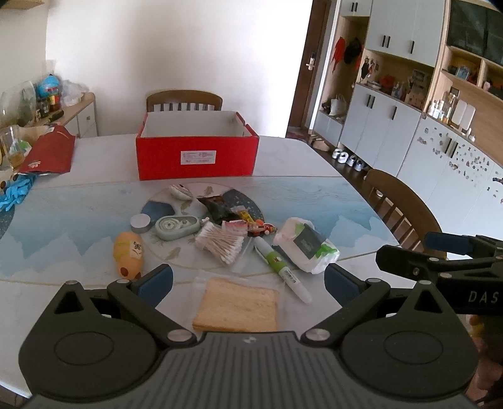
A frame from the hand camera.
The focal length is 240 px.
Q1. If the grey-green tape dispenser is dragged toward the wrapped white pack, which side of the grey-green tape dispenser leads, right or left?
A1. right

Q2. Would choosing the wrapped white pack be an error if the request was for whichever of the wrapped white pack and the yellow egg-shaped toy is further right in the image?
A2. no

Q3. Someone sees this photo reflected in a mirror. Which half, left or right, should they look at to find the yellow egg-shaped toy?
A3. right

